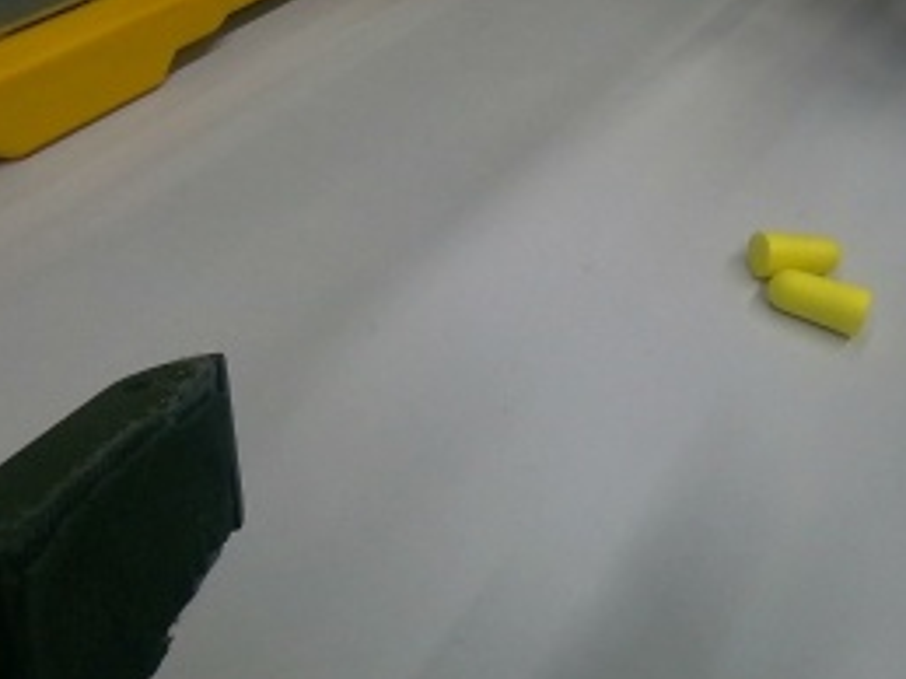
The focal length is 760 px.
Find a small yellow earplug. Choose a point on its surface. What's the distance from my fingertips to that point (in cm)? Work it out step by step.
Where the fingertips would meet: at (600, 383), depth ≈ 11.4 cm
Small yellow earplug: at (827, 302), depth ≈ 19.2 cm
Ahead = object depth - fingertip depth = 19.2 - 11.4 = 7.8 cm
Right of the fingertips ≈ 6.4 cm
Down from the fingertips ≈ -1.5 cm
Total distance = sqrt(ahead^2 + right^2 + down^2) = sqrt(7.8^2 + 6.4^2 + (-1.5)^2) = 10.2 cm
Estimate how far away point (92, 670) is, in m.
0.062
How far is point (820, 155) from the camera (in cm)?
25.0
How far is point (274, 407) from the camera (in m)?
0.169
